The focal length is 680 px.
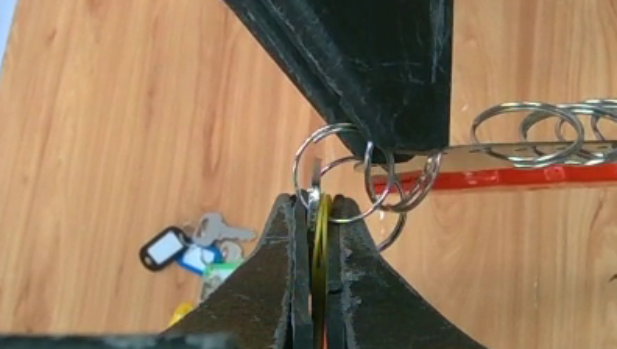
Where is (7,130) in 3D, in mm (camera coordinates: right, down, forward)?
(-307, -46, 690)

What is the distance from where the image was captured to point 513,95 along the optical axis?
36.7 cm

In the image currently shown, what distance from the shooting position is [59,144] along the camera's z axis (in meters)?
0.625

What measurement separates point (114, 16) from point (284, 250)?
0.565m

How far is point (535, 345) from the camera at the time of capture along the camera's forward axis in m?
0.333

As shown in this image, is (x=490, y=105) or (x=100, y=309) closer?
(x=490, y=105)

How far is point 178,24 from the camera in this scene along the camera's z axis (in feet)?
1.841

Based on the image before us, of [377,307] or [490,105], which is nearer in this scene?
[377,307]

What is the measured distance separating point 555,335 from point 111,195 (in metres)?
0.372

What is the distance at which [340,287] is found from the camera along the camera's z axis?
0.097m

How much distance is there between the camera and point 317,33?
10.7 cm

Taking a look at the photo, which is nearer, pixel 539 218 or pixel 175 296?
pixel 539 218

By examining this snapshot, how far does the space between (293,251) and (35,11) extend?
0.698 m

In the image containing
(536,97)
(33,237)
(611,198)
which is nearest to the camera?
(611,198)

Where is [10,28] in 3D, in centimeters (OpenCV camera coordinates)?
(-33.0, -16.2, 74.1)

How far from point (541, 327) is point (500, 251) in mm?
43

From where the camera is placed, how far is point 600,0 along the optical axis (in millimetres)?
350

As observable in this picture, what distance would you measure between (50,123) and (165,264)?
233 mm

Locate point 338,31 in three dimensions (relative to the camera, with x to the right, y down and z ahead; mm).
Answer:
(5, -23, 106)

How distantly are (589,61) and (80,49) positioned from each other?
0.477 m

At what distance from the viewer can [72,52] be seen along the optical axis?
0.651 m

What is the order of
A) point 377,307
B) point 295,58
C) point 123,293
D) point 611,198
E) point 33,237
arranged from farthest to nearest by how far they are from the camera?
point 33,237 > point 123,293 > point 611,198 > point 295,58 > point 377,307

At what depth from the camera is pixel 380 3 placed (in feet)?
0.361
